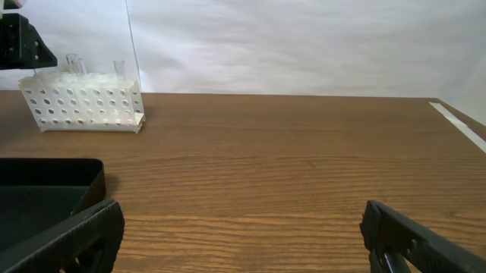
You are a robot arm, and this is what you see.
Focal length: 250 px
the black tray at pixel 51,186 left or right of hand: Left.
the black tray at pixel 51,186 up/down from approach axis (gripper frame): 0.142 meters down.
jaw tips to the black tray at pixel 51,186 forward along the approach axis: 0.185 meters.
